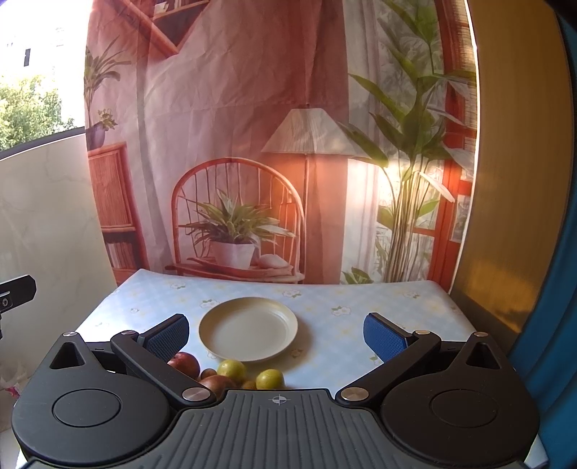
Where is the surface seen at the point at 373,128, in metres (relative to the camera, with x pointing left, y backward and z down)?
(-0.252, -0.618, -0.320)

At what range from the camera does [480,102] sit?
509 millimetres

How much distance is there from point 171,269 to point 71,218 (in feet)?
1.804

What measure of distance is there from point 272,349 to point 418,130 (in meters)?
0.649

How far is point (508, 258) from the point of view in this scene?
55.8 centimetres

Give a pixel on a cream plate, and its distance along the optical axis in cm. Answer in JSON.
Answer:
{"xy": [248, 329], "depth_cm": 54.5}

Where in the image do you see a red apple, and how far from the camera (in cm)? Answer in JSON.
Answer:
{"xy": [186, 363], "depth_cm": 39.6}

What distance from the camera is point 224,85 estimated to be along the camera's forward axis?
61.1 centimetres

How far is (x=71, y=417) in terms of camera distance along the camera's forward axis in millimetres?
38

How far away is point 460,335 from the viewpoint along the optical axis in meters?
0.478

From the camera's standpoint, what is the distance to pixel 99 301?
3.634ft

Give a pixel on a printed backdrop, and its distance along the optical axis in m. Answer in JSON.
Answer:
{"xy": [252, 144], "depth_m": 0.677}

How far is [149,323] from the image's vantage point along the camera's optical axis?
1.863ft

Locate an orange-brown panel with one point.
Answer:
(505, 180)

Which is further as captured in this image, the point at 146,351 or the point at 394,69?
the point at 394,69

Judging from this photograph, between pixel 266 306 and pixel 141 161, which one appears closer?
pixel 266 306

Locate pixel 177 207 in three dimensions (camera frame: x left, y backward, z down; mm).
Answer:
(302, -790, -136)

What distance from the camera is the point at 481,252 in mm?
652

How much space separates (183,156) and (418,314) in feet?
2.457

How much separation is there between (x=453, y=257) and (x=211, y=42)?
3.145 ft

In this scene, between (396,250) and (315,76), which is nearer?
(315,76)
